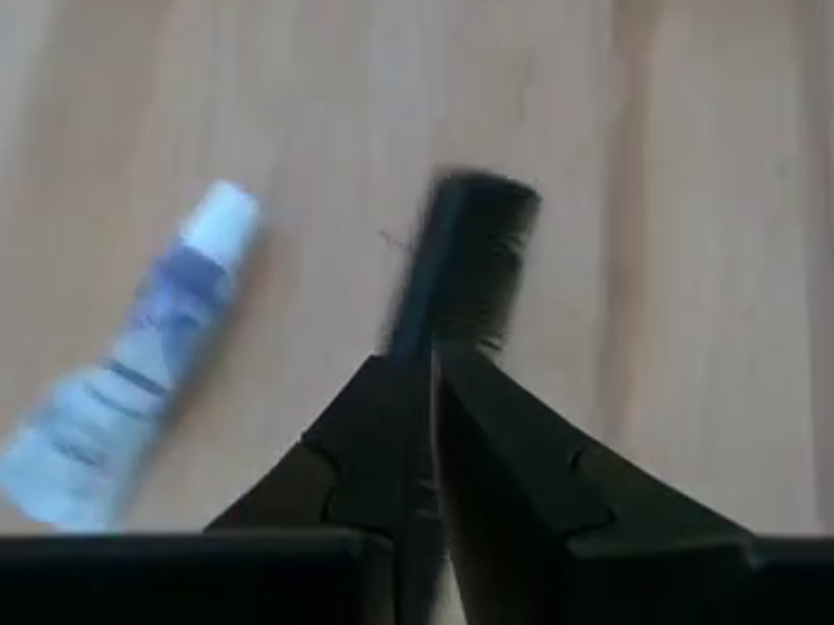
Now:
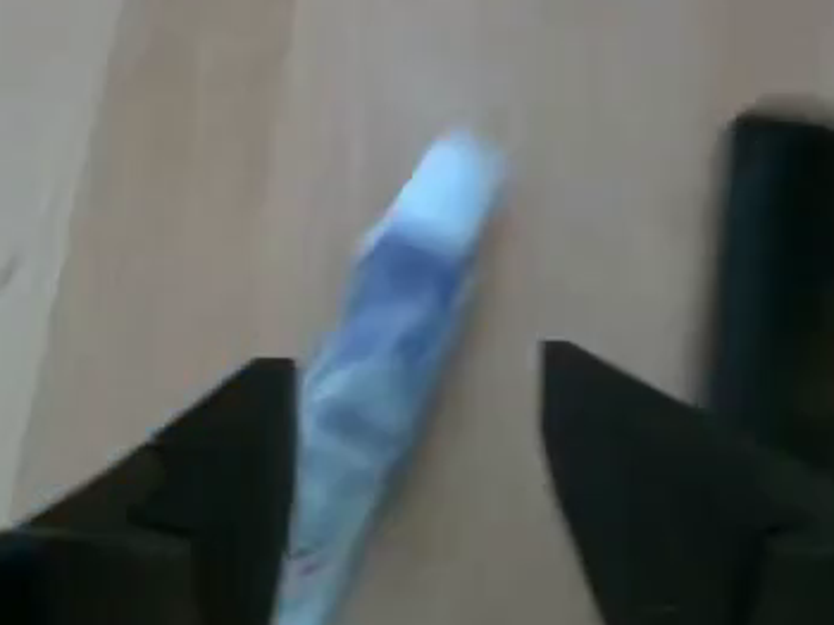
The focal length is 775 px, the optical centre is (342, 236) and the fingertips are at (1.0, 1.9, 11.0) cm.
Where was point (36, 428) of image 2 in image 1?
out of view
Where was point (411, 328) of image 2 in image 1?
[179, 310]
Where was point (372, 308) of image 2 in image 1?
[153, 297]
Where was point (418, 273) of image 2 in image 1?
[185, 276]
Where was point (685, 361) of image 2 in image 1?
[380, 332]
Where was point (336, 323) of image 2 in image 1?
[131, 304]
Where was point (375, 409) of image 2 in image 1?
[150, 364]
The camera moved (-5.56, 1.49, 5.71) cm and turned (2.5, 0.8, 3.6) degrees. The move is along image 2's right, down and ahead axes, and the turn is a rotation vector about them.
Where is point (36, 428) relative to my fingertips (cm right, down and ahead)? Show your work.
Same point in image 1: out of view, so can't triangulate
Depth ~ 16.4 cm
Right of the camera = (x - centre x) * depth / focal length = (36 - 342) * 16.4 / 775 = -6.5 cm
Down from the camera = (y - centre y) * depth / focal length = (428 - 236) * 16.4 / 775 = 4.1 cm
Offset = (right, down, depth) - fingertips = (-6.5, 4.1, 16.4) - (1.0, 1.9, 11.0) = (-7.5, 2.2, 5.4) cm
Between the fingers? no
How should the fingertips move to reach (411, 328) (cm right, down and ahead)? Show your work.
Same point in image 1: (179, 310)
Lens distortion: small
Corrected for the turn = (179, 310) rotated by (-2.5, -0.8, -3.6) degrees = (173, 355)
Disparity in x = 173 - 411 = -238 px
Pixels from centre = 173 - 342 = -169 px
Depth = (focal length * move right - pixels from centre * move ahead) / disparity = (775 * (-5.56) - (-169) * 5.71) / (-238) = (-4309 - (-964.99)) / (-238) = -3344.01 / (-238) = 14.1 cm
Right of the camera = (x - centre x) * depth / focal length = (411 - 342) * 14.1 / 775 = 1.3 cm
Down from the camera = (y - centre y) * depth / focal length = (328 - 236) * 14.1 / 775 = 1.7 cm
Offset = (right, down, depth) - fingertips = (1.3, 1.7, 14.1) - (1.0, 1.9, 11.0) = (0.3, -0.2, 3.1) cm
Between the fingers? no
